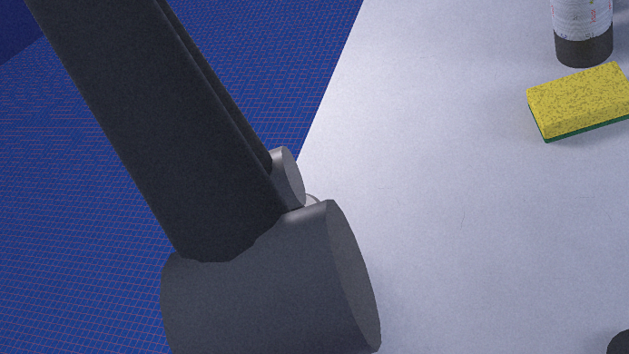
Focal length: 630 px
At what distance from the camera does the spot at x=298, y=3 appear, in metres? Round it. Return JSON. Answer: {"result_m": 2.57}
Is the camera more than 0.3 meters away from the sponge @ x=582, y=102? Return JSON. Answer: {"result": true}
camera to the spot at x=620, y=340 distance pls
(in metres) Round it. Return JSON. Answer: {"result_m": 0.48}
